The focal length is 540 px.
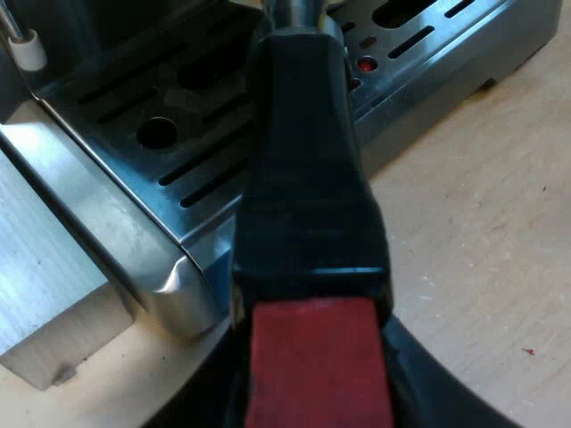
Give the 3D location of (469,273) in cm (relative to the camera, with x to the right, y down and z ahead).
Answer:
(9.6, 2.5, 29.3)

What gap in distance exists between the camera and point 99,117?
0.263m

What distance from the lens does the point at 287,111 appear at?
0.107 meters

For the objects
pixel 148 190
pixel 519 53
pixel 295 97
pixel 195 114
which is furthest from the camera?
pixel 519 53

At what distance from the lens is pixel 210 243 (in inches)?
9.14

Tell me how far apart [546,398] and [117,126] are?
243mm

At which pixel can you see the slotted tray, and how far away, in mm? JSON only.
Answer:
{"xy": [152, 116], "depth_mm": 265}

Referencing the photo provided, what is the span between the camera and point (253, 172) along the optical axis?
96mm

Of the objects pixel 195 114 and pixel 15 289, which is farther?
pixel 195 114

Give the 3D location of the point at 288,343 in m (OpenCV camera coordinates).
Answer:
(-0.001, 0.017, 0.079)

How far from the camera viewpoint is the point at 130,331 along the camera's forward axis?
0.267 meters

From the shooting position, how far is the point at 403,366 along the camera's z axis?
88 mm

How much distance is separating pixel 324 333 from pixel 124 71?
0.239 meters

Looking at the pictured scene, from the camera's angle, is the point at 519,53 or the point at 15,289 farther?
the point at 519,53

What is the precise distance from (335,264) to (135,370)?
0.664 ft

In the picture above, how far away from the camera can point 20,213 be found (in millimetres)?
240

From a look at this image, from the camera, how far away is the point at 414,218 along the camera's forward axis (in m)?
0.309
